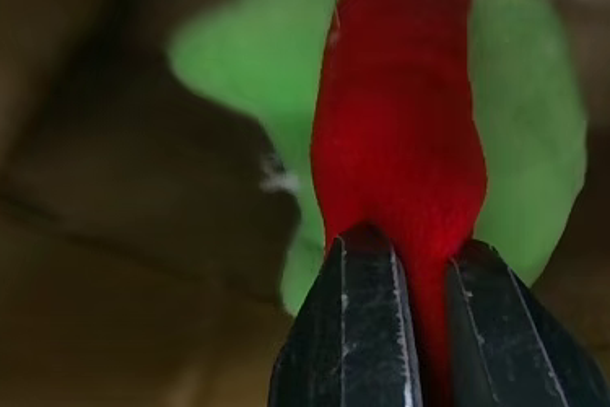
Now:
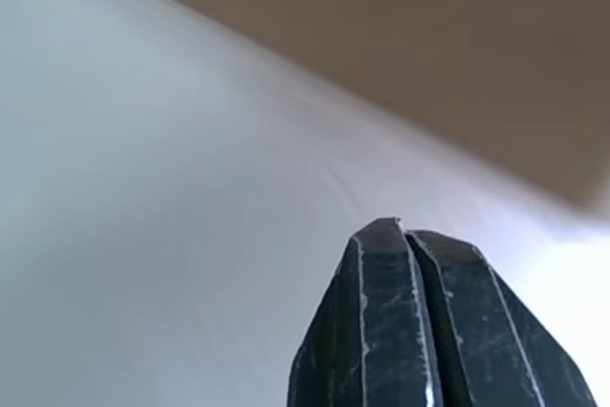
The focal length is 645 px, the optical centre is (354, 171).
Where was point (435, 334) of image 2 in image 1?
on the gripper
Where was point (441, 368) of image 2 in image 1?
on the gripper
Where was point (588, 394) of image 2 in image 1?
on the gripper
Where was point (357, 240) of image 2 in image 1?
on the gripper
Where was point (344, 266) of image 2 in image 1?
on the gripper
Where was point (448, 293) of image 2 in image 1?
on the gripper
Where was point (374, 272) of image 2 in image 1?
on the gripper
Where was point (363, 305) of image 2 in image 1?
on the gripper
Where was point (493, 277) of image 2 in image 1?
on the gripper
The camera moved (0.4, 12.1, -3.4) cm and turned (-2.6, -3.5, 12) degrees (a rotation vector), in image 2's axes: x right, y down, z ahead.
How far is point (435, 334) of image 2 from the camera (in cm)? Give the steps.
Same point in image 1: it moves with the camera, so can't triangulate
Depth ≈ 6.7 cm
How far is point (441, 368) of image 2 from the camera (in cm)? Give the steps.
Same point in image 1: it moves with the camera, so can't triangulate
Depth ≈ 6.4 cm
